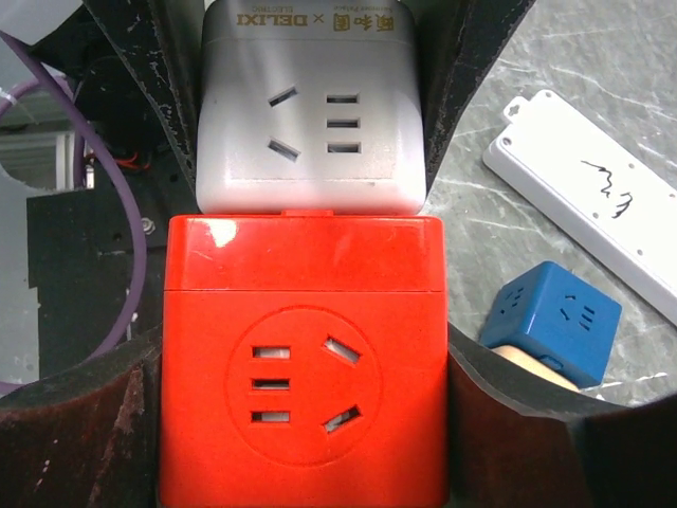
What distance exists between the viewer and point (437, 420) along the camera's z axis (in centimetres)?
9.2

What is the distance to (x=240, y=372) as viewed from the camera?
92mm

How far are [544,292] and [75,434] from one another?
0.281m

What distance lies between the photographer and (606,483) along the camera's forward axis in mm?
46

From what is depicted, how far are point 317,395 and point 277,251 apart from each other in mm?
30

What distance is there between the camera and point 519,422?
0.061 metres

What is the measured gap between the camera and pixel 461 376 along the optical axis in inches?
3.46

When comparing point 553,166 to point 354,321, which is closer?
point 354,321

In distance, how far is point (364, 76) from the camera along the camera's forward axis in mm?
113

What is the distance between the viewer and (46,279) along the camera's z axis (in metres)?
0.302

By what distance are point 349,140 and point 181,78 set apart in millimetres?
41

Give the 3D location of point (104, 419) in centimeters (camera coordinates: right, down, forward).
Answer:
(-3.7, 2.6, 7.1)

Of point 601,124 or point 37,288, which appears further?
point 601,124

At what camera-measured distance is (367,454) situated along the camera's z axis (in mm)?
91

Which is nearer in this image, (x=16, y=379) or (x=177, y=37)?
(x=177, y=37)

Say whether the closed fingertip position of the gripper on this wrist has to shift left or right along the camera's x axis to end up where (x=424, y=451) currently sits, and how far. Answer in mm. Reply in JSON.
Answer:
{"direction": "right", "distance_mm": 25}

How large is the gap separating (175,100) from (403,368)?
80mm

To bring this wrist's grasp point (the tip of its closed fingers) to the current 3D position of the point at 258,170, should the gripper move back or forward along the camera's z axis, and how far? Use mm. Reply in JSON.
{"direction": "back", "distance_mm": 42}

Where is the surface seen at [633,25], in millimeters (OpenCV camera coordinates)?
(290, -224, 450)

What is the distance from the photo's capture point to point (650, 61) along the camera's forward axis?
44.0cm

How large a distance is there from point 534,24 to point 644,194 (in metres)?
0.193

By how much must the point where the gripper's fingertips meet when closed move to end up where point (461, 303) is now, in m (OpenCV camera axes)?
(0.100, 0.019, 0.197)

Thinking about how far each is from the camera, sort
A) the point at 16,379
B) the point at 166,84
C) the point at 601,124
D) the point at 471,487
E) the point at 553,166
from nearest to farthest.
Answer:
the point at 471,487
the point at 166,84
the point at 16,379
the point at 553,166
the point at 601,124

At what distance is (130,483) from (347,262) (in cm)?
5.7

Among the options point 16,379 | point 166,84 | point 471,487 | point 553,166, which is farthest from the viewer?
point 553,166

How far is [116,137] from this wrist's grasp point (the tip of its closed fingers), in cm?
21.5

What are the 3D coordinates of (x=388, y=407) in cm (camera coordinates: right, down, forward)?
(1.0, 3.1, 9.2)
